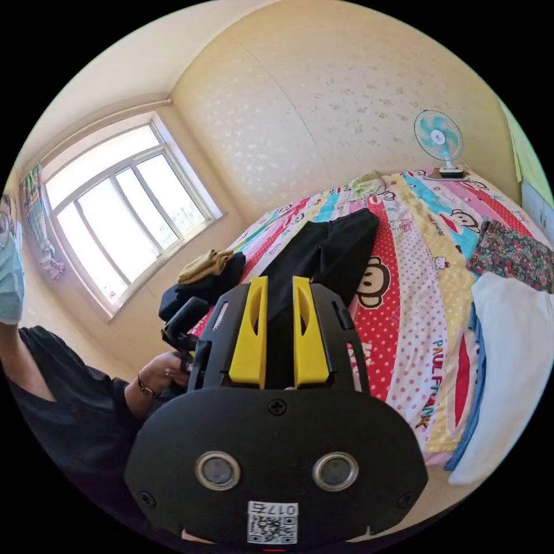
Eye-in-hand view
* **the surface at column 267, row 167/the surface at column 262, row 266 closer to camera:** The surface at column 262, row 266.
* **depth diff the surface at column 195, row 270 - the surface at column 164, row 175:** -80 cm.
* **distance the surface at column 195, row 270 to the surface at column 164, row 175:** 190 cm.
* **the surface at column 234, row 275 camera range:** 82 cm.
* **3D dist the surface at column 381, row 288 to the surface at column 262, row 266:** 58 cm.
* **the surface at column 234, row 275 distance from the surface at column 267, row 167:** 142 cm.
